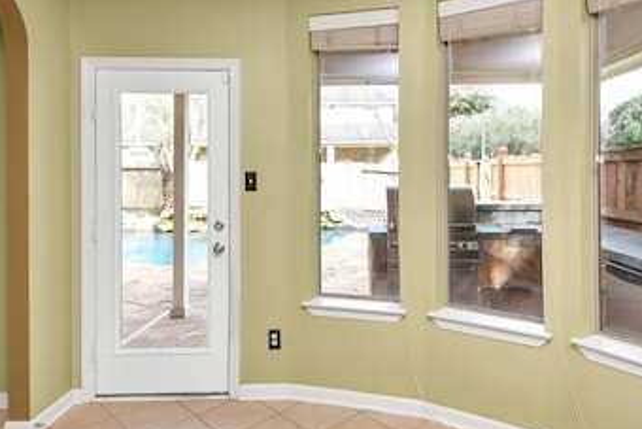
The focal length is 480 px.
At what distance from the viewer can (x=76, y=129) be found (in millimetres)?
2879

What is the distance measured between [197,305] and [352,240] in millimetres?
997

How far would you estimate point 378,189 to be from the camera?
9.10 feet

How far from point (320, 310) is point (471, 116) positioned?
1399 millimetres

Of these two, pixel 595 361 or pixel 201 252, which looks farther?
pixel 201 252

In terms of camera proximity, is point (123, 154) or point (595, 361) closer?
point (595, 361)

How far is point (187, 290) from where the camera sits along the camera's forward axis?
298cm

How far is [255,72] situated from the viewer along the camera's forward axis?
110 inches

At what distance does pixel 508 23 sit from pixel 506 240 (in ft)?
3.61

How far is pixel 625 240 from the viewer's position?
2.03 m

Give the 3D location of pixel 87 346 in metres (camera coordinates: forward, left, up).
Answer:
(3.00, 1.34, -0.75)

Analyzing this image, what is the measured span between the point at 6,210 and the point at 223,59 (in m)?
1.41

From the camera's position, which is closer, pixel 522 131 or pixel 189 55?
pixel 522 131

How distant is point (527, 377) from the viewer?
2306mm

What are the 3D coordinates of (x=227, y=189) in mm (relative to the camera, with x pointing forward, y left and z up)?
(2874, 535, 157)

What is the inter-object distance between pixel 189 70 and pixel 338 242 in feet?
4.39

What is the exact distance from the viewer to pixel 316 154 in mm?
2852

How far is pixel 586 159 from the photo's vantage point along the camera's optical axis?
204 centimetres

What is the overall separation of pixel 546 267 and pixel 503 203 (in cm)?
41

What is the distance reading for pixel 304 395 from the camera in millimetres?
2942

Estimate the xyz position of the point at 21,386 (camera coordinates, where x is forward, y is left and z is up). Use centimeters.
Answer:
(268, 151, -86)
